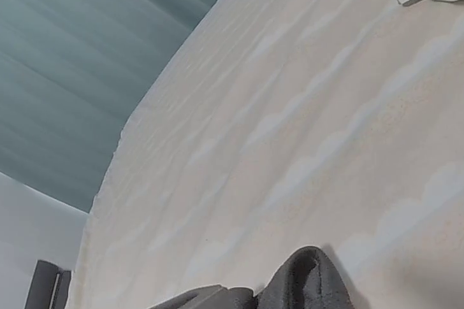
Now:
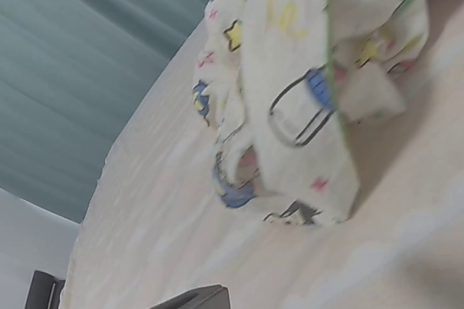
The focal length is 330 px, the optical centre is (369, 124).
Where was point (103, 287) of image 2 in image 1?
[142, 235]
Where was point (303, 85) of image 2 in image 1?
out of view
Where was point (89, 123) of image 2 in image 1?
[102, 103]
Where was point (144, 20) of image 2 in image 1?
out of view
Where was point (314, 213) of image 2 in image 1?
out of view
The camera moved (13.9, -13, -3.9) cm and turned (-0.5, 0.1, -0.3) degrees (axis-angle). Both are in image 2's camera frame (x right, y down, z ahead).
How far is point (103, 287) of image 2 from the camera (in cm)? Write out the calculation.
In image 1: (142, 235)
Lens distortion: too large to triangulate
Depth: about 44.8 cm
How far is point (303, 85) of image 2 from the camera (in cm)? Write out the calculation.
In image 1: out of view, so can't triangulate
Depth: about 12.9 cm
